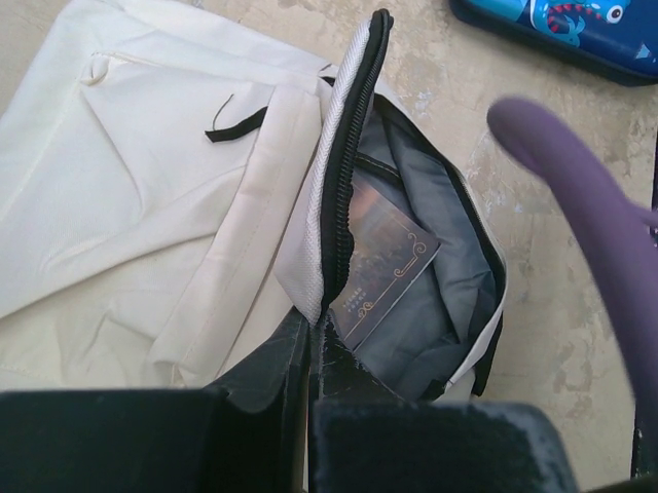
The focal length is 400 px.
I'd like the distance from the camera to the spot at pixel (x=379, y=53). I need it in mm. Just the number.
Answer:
138
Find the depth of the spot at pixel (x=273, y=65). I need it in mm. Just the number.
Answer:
321
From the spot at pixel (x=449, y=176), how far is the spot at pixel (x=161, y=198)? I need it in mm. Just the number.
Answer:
208
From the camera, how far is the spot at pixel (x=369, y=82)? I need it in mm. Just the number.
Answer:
136
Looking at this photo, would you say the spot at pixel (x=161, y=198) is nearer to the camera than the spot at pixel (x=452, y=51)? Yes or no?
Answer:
yes
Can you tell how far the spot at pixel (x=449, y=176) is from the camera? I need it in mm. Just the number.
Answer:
304
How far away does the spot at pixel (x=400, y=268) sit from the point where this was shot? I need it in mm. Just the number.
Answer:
286
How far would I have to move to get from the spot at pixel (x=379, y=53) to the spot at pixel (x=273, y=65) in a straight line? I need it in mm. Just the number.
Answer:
210
